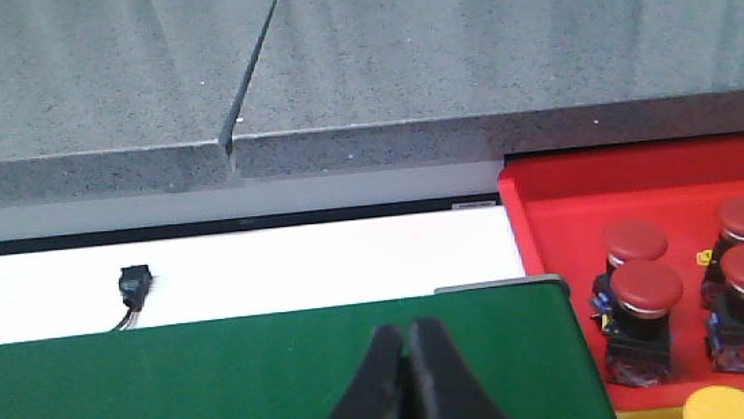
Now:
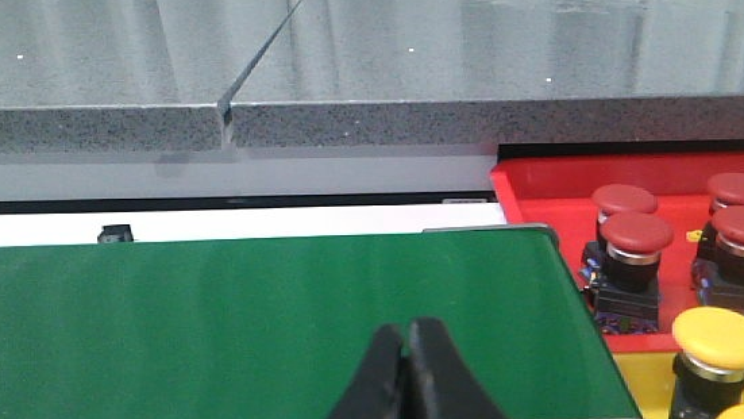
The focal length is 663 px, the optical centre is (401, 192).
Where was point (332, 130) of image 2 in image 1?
[336, 154]
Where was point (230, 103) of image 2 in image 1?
[231, 136]
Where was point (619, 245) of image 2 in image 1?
[628, 300]
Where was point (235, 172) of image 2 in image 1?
[244, 196]
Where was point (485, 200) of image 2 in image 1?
[494, 203]
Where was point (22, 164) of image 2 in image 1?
[33, 206]
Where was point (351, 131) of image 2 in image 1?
[355, 154]
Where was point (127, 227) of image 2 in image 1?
[145, 268]
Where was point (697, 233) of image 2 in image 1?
[707, 254]
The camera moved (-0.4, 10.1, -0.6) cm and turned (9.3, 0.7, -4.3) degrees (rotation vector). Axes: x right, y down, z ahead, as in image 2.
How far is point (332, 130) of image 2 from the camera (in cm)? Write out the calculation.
Match in image 1: (336, 154)
Lens distortion: small
With the camera's turn undone = (336, 154) rotated by (-9.3, -0.7, 4.3) degrees = (327, 257)
Parallax in y = 257 - 130 = 127 px
Pixels from centre = 257 - 192 = 65 px
Depth = (focal length × move down - pixels from centre × move ahead) / parallax = (663 × 10.1 - 65 × (-0.6)) / 127 = (6696.3 - (-39)) / 127 = 6735.3 / 127 = 53.0 cm
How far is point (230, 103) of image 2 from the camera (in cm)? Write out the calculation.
Match in image 1: (231, 136)
Lens distortion: small
With the camera's turn undone = (231, 136) rotated by (-9.3, -0.7, 4.3) degrees = (223, 231)
Parallax in y = 231 - 103 = 128 px
Pixels from centre = 231 - 192 = 39 px
Depth = (focal length × move down - pixels from centre × move ahead) / parallax = (663 × 10.1 - 39 × (-0.6)) / 128 = (6696.3 - (-23.4)) / 128 = 6719.7 / 128 = 52.5 cm
